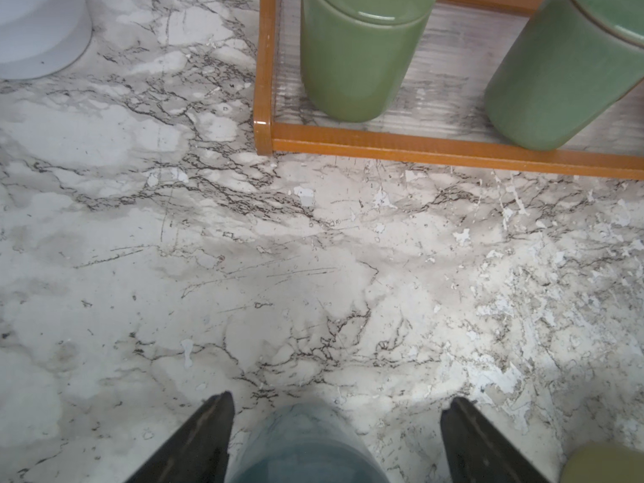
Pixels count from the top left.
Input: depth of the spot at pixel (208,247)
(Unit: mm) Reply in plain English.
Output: The range from the camera to the spot at pixel (208,247) is 194 mm.
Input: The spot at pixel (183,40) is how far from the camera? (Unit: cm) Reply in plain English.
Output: From where the picture was taken, the spot at pixel (183,40) is about 24.1 cm away.
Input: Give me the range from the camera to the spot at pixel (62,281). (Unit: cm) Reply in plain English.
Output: The spot at pixel (62,281) appears at a camera distance of 18.0 cm.
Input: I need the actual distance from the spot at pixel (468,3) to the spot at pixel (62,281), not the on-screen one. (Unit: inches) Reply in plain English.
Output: The spot at pixel (468,3) and the spot at pixel (62,281) are 15.6 in apart.
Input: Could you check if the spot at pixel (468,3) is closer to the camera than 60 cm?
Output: yes
